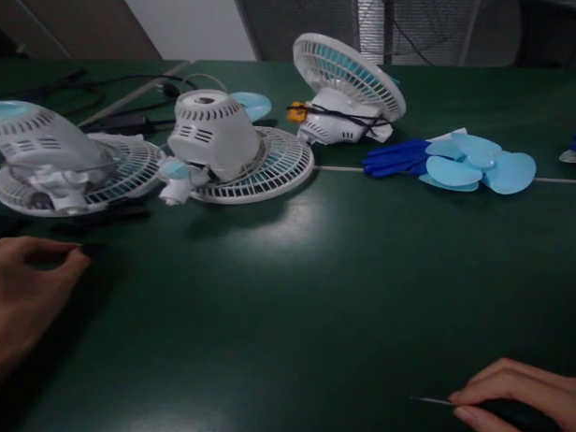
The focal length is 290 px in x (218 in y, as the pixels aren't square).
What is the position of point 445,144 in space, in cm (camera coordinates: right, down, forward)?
(26.7, -16.6, 46.2)

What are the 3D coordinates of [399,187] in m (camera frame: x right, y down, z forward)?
(0.174, -0.062, 0.440)

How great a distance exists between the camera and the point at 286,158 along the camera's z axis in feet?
1.59

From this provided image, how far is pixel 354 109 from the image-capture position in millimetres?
488

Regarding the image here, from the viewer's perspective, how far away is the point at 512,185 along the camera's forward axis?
36.7 centimetres

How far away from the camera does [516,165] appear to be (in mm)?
380

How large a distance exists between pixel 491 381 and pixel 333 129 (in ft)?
1.65

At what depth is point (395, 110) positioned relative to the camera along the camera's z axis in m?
0.49

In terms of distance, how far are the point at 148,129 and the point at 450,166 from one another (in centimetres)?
59.9

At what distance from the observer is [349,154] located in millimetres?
522

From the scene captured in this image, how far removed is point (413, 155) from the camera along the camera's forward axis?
0.46 meters

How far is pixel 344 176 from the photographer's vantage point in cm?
48.5

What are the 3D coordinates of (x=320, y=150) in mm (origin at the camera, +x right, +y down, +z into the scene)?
(62, -160, 555)

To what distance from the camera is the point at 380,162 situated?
47.4 centimetres
